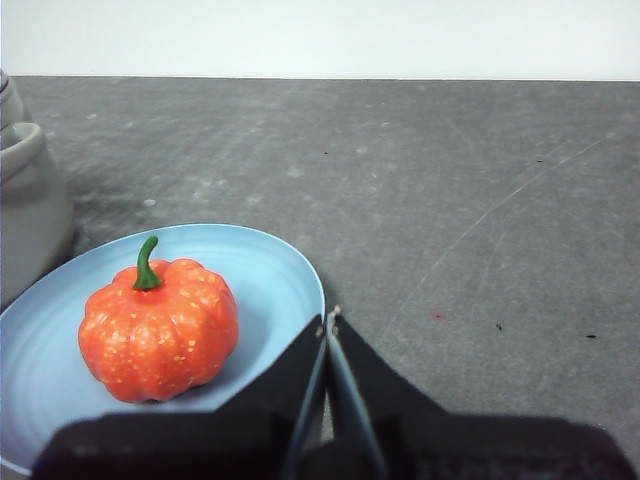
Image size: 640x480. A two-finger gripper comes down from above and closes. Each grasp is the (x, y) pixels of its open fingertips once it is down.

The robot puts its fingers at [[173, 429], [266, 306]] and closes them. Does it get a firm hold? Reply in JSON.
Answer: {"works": false, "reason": "slips"}

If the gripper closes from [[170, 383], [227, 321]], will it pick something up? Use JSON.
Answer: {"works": false, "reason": "too_narrow"}

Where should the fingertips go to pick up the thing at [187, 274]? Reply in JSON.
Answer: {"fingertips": [[78, 323], [241, 308]]}

